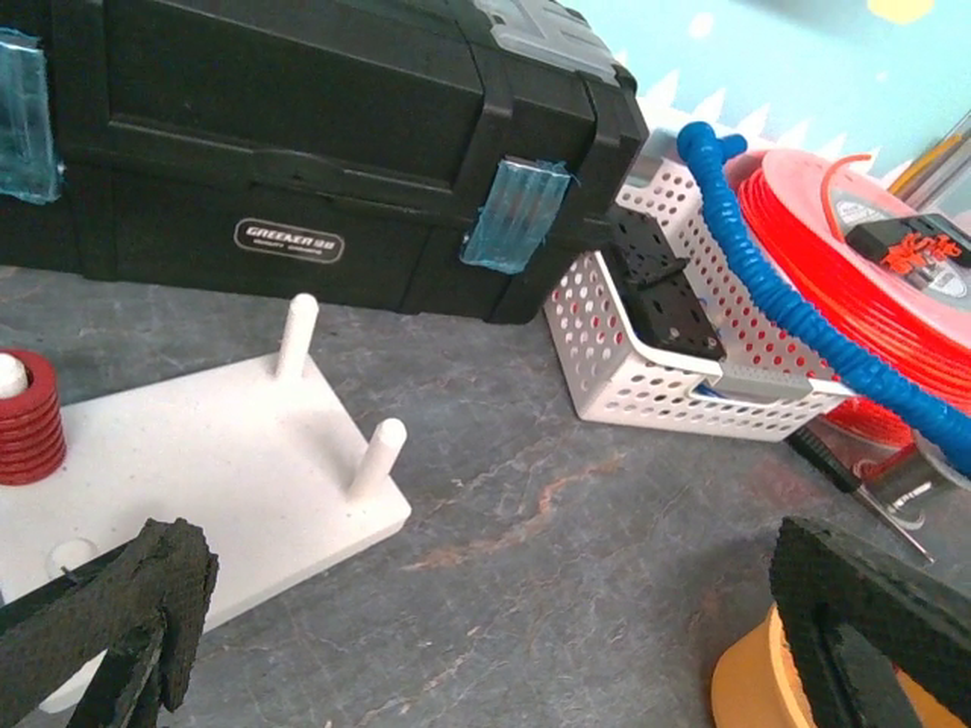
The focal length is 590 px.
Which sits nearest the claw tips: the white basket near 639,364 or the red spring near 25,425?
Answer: the red spring
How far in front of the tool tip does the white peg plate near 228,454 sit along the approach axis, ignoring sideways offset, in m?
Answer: 0.165 m
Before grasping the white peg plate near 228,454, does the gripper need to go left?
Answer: yes
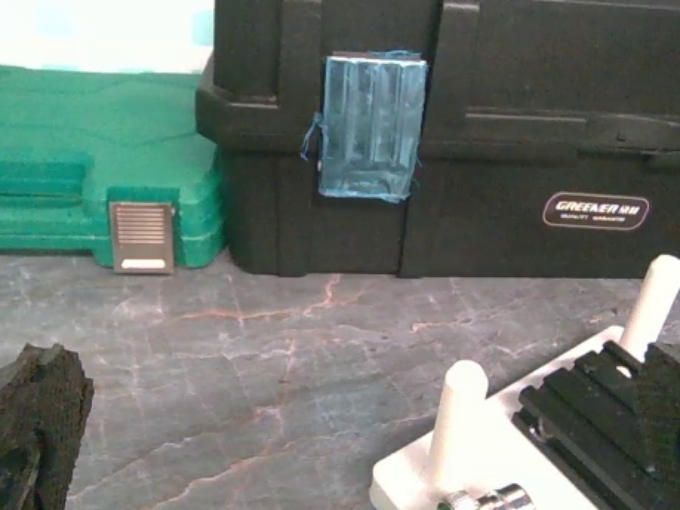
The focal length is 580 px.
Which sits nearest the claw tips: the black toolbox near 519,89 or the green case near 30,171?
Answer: the black toolbox
